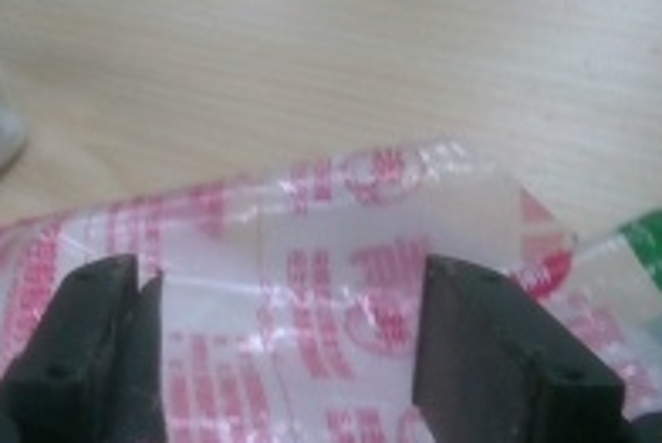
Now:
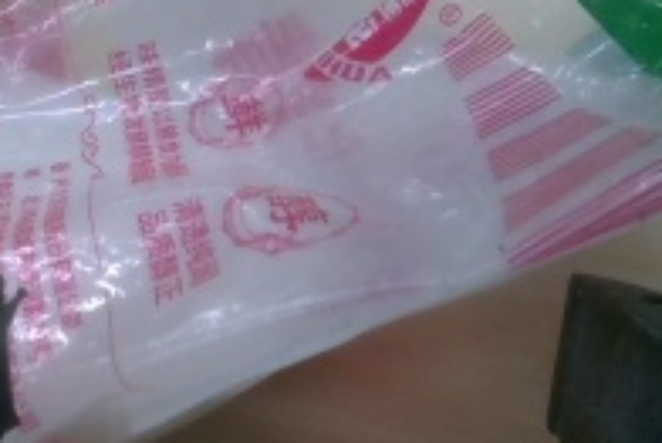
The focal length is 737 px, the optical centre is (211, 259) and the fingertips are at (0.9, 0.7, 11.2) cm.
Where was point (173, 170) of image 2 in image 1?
[340, 369]
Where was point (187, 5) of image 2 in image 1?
[367, 233]
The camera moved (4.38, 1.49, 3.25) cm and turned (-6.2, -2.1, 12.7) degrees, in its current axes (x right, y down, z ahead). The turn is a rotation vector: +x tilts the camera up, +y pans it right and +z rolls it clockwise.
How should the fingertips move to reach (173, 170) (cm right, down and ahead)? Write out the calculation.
Same point in image 1: (340, 369)
Lens distortion: small
Corrected for the turn = (340, 369) rotated by (6.2, 2.1, -12.7) degrees = (379, 256)
Disparity in x = 379 - 173 = 206 px
Pixels from centre = 379 - 211 = 168 px
Depth = (focal length × move right - pixels from centre × move ahead) / disparity = (737 × 4.38 - 168 × 3.25) / 206 = (3228.06 - 546) / 206 = 2682.06 / 206 = 13.0 cm
Right of the camera = (x - centre x) × depth / focal length = (173 - 211) × 13.0 / 737 = -0.7 cm
Down from the camera = (y - centre y) × depth / focal length = (170 - 259) × 13.0 / 737 = -1.6 cm
From the fingertips = (right, down, depth) - fingertips = (-0.7, -1.6, 13.0) - (0.9, 0.7, 11.2) = (-1.6, -2.3, 1.8) cm
Between the fingers? no
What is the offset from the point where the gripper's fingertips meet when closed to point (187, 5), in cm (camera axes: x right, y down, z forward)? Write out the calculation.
Same point in image 1: (367, 233)
Lens distortion: small
Corrected for the turn = (367, 233) rotated by (6.2, 2.1, -12.7) degrees = (379, 115)
Disparity in x = 379 - 187 = 192 px
Pixels from centre = 379 - 211 = 168 px
Depth = (focal length × move right - pixels from centre × move ahead) / disparity = (737 × 4.38 - 168 × 3.25) / 192 = (3228.06 - 546) / 192 = 2682.06 / 192 = 14.0 cm
Right of the camera = (x - centre x) × depth / focal length = (187 - 211) × 14.0 / 737 = -0.5 cm
Down from the camera = (y - centre y) × depth / focal length = (5 - 259) × 14.0 / 737 = -4.8 cm
From the fingertips = (right, down, depth) - fingertips = (-0.5, -4.8, 14.0) - (0.9, 0.7, 11.2) = (-1.4, -5.5, 2.8) cm
Between the fingers? no
